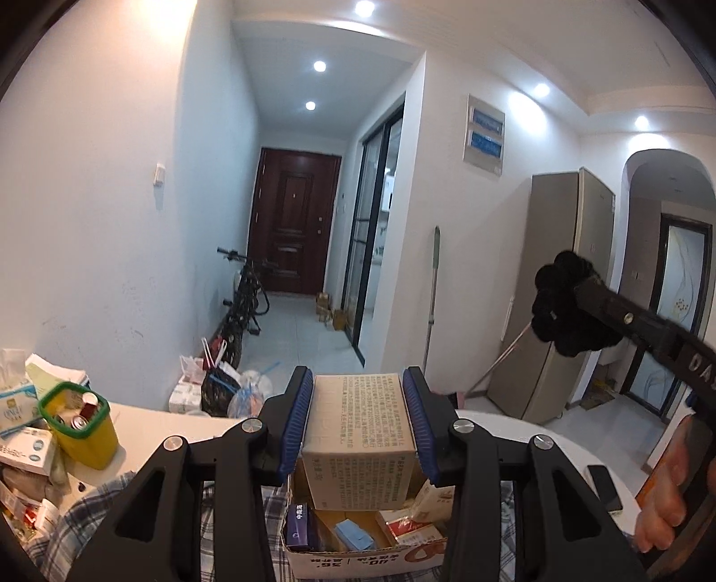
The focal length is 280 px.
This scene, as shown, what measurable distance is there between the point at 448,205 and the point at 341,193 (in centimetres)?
243.3

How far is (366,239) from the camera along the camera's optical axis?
2529 mm

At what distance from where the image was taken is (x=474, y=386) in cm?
164.3

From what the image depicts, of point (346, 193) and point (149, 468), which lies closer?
point (149, 468)

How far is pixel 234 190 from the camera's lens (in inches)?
94.28

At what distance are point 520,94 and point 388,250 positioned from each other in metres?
1.664

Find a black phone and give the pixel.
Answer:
[604,488]

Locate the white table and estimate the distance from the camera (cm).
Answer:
(148, 425), 35.0 cm

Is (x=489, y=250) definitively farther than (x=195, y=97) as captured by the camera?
Yes

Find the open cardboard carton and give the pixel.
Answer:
(358, 555)

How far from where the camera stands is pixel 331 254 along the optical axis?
153.26 inches

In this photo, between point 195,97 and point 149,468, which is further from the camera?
point 195,97

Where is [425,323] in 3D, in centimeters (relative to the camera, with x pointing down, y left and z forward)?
(12.9, -41.3, 164.3)

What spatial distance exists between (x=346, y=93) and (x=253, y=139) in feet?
4.347

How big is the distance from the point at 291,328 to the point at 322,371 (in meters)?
0.891

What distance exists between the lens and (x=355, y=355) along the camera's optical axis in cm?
249.0

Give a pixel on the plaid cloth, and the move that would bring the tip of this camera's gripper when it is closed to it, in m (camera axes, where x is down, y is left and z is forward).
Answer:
[274,528], offset (0.252, 0.105, 0.119)

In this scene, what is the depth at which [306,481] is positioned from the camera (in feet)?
0.965

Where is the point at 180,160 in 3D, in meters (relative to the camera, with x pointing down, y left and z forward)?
(-0.727, 0.910, 1.052)

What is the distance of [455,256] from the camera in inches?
61.82

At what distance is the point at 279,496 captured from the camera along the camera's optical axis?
0.990 feet
